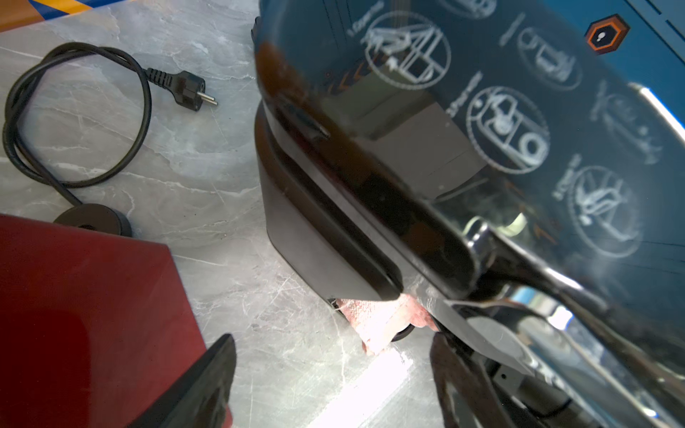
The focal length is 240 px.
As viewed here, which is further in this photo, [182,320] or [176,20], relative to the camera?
[176,20]

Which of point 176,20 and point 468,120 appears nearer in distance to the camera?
point 468,120

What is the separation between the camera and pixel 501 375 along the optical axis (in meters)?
0.181

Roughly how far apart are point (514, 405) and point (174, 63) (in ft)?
1.388

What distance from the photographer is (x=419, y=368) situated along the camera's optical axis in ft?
0.889

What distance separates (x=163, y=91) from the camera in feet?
0.978

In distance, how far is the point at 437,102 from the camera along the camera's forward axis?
0.068 m

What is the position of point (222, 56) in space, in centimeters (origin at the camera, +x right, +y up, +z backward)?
(-15.5, 19.8, -32.9)

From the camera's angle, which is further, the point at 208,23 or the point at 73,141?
the point at 208,23

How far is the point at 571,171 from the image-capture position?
69mm

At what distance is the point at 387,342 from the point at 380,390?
0.178 ft

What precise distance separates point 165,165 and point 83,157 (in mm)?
80

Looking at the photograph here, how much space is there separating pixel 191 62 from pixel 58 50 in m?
0.127

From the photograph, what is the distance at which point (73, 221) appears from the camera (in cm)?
22.6

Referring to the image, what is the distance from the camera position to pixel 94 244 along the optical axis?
15.5 centimetres

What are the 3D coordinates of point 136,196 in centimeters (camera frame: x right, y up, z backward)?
(-21.6, 1.4, -26.0)

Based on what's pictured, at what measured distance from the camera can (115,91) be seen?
0.287 meters
